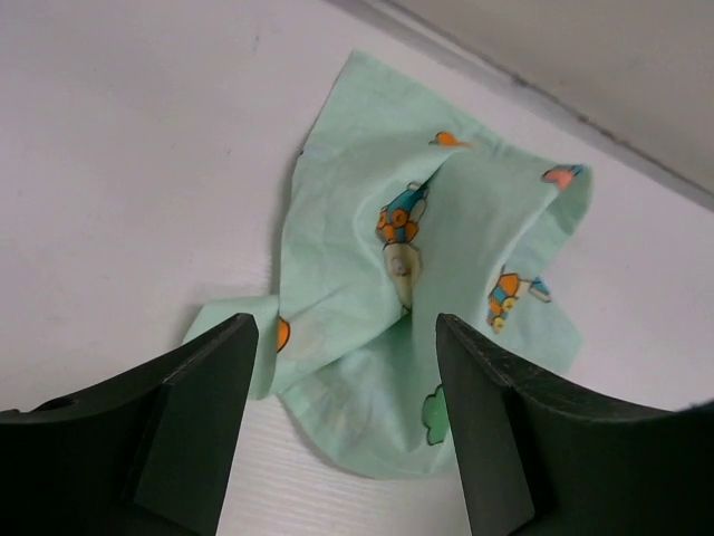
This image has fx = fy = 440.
Is the cloth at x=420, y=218 leftwards compared to the claw?
A) Yes B) No
B)
Determine if the end effector, advanced 10 centimetres along its pointing direction, would still be short of the cloth.
A) No B) Yes
B)
